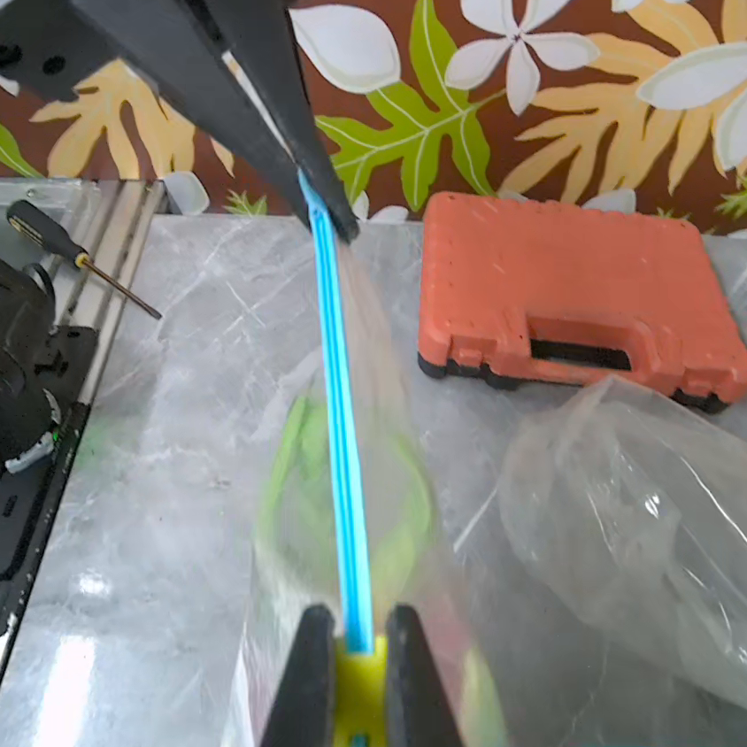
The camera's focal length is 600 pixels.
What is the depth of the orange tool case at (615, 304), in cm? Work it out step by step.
Actual size: about 26.7 cm
Edge pixels: (421, 283), (731, 317)
Apparent size = sqrt((731 - 421)^2 + (317 - 283)^2) = 312 px
Depth = focal length * actual size / apparent size = 600 * 26.7 / 312 = 51.3 cm
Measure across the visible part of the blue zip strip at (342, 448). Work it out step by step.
Actual size: about 9.3 cm
Edge pixels: (317, 194), (363, 653)
Apparent size = sqrt((363 - 317)^2 + (653 - 194)^2) = 461 px
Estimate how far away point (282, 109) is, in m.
0.140
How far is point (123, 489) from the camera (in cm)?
44.2
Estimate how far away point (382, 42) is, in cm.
56.0
